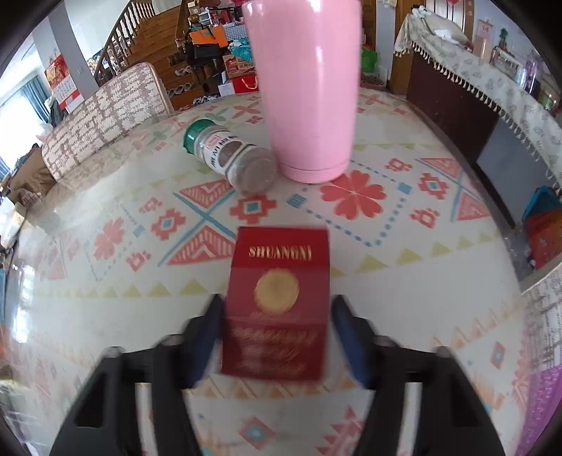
3D dist point (441, 258) to point (401, 236) = 3.8 cm
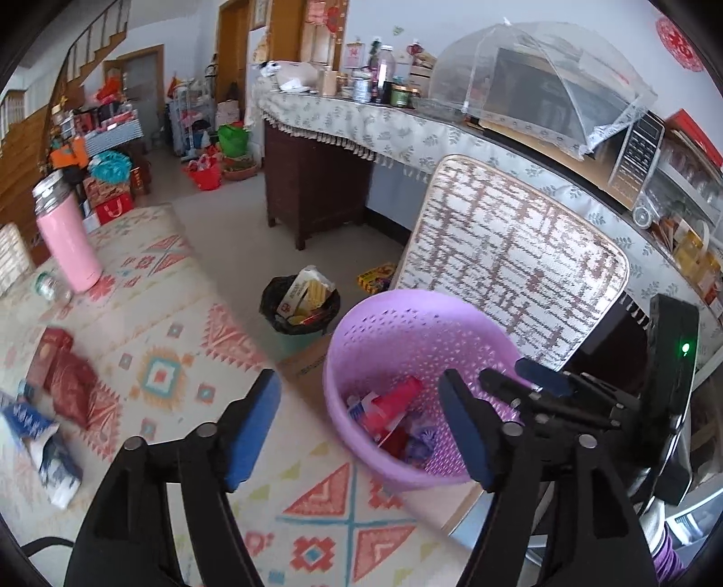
3D dist point (584, 384) to point (544, 293) = 30.4 cm
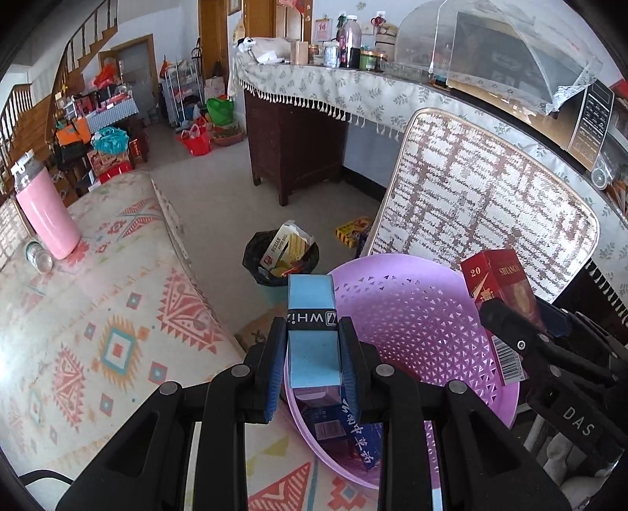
3D dist point (304, 282) to point (176, 335) = 13.9 cm
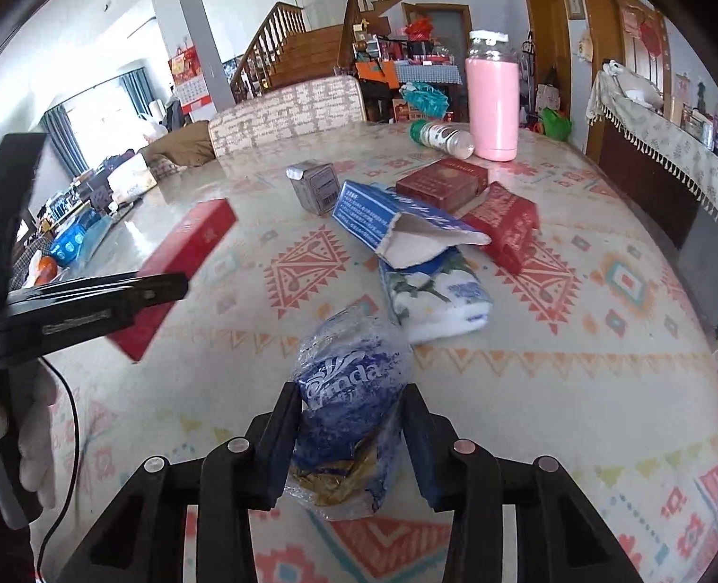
3D dist point (389, 462) to point (184, 138) = 92.3 cm
